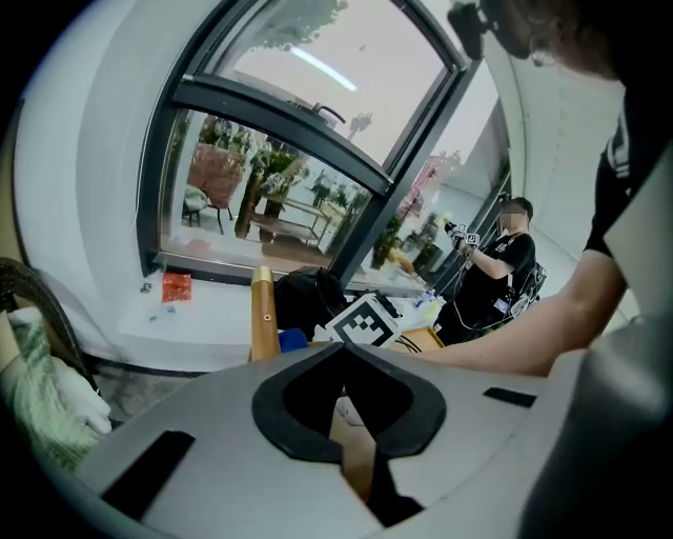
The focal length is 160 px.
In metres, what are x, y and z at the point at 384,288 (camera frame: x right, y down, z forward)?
(0.366, 0.172, 1.271)

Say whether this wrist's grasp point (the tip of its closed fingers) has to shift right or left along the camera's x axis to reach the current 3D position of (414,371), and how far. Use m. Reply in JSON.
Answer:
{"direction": "right", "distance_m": 0.028}

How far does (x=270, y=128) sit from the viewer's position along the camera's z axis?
14.51 inches

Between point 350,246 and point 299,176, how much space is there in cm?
41.0

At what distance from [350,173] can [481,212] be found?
1.947 metres

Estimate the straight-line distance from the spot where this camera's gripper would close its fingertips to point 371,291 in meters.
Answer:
1.041

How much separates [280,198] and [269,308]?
57.9 centimetres

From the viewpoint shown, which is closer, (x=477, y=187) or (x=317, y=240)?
(x=317, y=240)

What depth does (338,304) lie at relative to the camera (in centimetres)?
81.6

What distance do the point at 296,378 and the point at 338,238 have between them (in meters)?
0.810

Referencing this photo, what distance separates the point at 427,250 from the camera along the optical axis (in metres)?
1.397

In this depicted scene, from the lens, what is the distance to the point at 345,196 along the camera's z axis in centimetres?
70.2

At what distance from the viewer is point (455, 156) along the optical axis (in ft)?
2.753

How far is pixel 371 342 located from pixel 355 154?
608 millimetres

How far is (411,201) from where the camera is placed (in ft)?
3.065

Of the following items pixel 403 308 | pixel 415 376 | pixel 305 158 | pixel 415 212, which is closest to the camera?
pixel 415 376

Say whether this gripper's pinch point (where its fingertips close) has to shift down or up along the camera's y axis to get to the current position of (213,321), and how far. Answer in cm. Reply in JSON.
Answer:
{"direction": "down", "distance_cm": 13.6}

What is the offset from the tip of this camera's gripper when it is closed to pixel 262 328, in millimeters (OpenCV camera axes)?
(-84, 7, 32)

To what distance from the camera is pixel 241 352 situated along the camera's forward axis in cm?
43.7

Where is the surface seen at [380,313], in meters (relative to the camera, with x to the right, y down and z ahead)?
(0.047, 0.053, 0.180)

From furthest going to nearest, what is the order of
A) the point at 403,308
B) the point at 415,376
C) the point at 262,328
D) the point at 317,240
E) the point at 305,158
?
the point at 403,308, the point at 317,240, the point at 305,158, the point at 262,328, the point at 415,376

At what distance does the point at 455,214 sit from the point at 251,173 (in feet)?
5.417

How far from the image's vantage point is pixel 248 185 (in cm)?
52.7

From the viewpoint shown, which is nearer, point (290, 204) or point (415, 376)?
point (415, 376)

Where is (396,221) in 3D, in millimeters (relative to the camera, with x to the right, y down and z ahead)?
(374, -304, 983)

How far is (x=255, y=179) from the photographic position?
52.1 cm

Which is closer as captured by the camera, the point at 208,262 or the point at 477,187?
the point at 208,262
